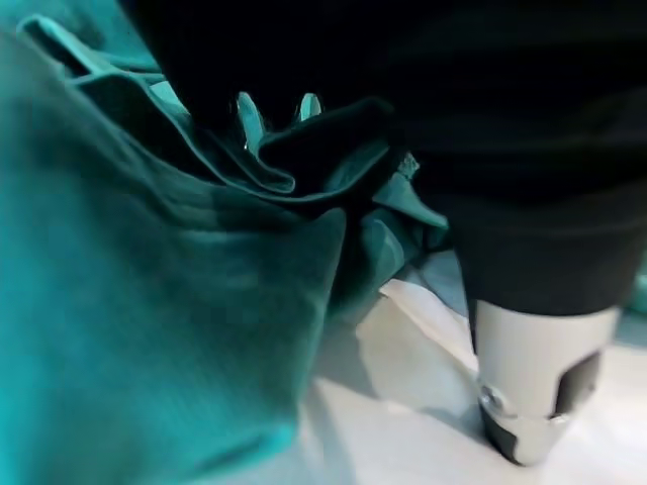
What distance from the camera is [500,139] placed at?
6.6 centimetres

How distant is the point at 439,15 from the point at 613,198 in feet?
0.173

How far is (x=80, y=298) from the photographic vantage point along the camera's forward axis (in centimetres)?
9.1

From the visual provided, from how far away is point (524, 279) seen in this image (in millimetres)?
81

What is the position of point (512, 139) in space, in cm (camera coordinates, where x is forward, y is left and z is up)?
(6.6, -3.8, 2.5)

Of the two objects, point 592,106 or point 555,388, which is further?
point 555,388

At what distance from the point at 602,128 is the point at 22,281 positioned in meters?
0.142

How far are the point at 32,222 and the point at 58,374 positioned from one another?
0.046m

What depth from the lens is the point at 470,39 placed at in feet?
0.197

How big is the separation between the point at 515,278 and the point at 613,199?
2.8cm

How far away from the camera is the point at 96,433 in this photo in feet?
0.267

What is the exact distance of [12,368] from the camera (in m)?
0.078

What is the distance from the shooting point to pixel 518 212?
0.218 ft

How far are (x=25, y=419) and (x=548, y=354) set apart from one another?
0.126m

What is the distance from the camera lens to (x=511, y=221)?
0.184ft

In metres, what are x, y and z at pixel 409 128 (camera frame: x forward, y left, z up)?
(0.056, -0.014, 0.023)

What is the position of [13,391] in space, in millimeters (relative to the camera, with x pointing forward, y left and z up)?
(76, 77, -32)

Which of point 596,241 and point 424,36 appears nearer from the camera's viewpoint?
point 424,36

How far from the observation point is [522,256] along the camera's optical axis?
7.6 centimetres

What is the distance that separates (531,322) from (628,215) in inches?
1.23
